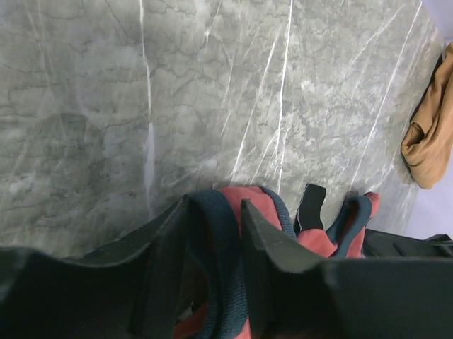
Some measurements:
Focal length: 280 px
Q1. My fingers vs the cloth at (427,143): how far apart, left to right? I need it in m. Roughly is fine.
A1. 0.29 meters to the right.

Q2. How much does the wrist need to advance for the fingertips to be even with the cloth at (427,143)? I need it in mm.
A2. 206 millimeters.

